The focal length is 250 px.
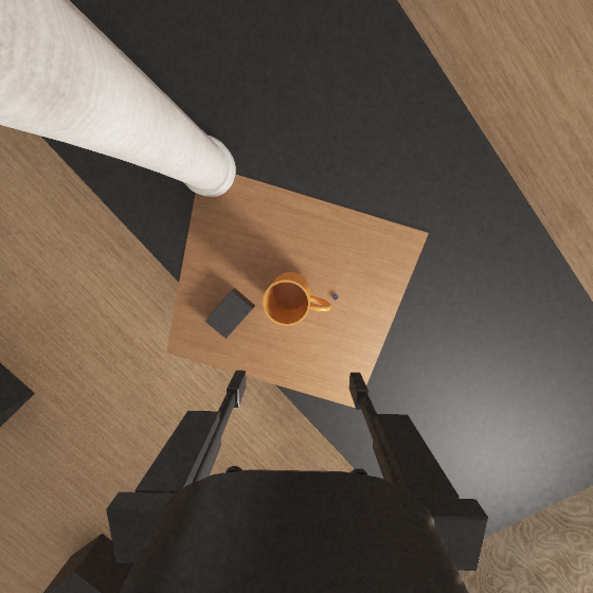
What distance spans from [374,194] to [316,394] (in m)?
0.392

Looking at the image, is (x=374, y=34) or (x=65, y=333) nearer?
(x=374, y=34)

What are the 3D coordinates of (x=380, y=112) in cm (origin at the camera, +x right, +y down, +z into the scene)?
(13.2, -28.8, 39.1)

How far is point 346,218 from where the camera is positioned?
428 mm

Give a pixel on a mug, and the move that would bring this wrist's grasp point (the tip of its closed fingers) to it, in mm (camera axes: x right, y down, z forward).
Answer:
(290, 300), offset (-11, -46, 304)

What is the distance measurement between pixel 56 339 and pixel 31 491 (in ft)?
4.081

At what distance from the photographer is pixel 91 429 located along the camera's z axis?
1609 millimetres

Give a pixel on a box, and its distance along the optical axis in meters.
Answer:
[230,312], 0.452 meters

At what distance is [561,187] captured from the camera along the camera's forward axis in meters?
1.154

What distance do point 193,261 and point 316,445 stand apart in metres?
1.498

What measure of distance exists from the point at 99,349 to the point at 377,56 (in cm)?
182.2

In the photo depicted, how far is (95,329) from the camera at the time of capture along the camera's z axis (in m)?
1.446

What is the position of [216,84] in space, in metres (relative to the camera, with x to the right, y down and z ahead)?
(-0.126, -0.335, 0.395)

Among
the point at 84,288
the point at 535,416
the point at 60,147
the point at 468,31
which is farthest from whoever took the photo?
the point at 84,288

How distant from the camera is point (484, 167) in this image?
0.401 meters

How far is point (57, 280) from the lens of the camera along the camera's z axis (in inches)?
54.68

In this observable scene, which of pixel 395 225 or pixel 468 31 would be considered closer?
pixel 395 225

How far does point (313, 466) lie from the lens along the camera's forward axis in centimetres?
158.2

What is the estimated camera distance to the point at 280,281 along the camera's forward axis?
1.211ft
